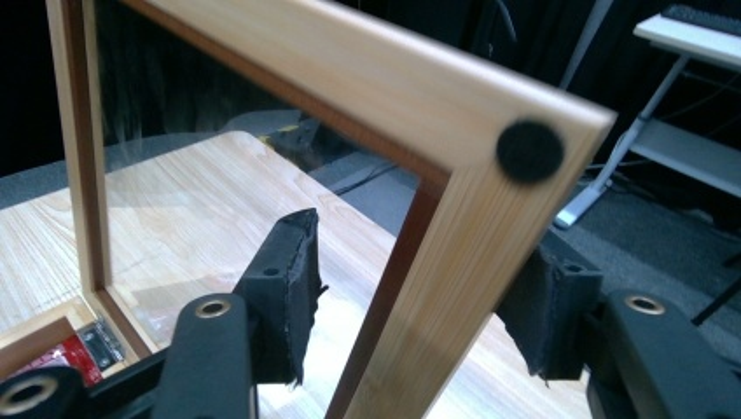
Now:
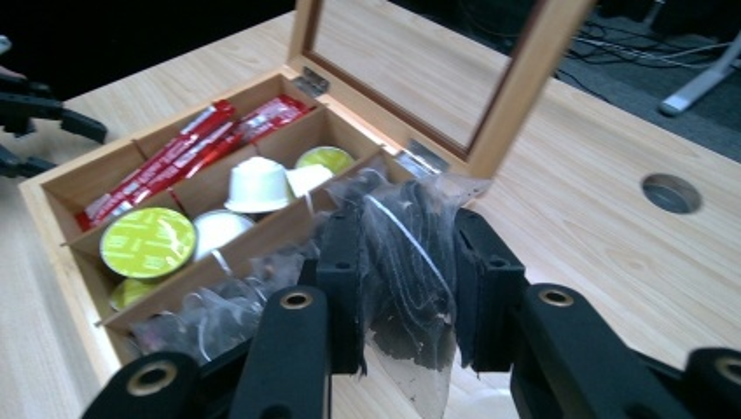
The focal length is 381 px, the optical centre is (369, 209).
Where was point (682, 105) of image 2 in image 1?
[570, 219]
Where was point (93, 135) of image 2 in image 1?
out of view
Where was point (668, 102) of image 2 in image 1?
[559, 216]
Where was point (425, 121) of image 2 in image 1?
out of view
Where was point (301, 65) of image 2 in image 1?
[96, 306]
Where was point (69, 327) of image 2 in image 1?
out of view
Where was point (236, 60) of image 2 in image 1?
[59, 228]
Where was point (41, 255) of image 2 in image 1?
out of view
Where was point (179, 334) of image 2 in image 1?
out of view
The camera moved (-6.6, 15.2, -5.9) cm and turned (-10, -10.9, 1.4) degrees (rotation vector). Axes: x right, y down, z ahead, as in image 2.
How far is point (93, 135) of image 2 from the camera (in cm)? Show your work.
In image 1: out of view, so can't triangulate
Estimated depth ≈ 39.3 cm
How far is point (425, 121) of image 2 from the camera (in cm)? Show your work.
In image 1: out of view, so can't triangulate
Estimated depth ≈ 27.8 cm
